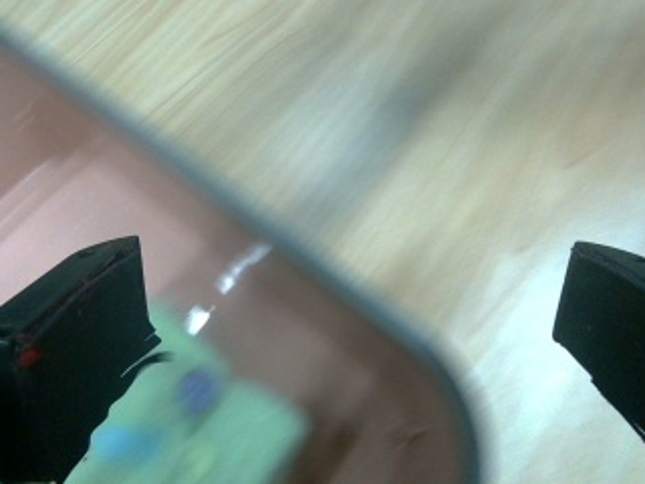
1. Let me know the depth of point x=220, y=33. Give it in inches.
11.4 inches
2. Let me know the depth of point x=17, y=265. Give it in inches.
9.0 inches
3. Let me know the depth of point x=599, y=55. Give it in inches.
10.6 inches
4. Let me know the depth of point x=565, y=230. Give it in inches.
9.0 inches
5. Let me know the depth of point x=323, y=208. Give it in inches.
9.3 inches
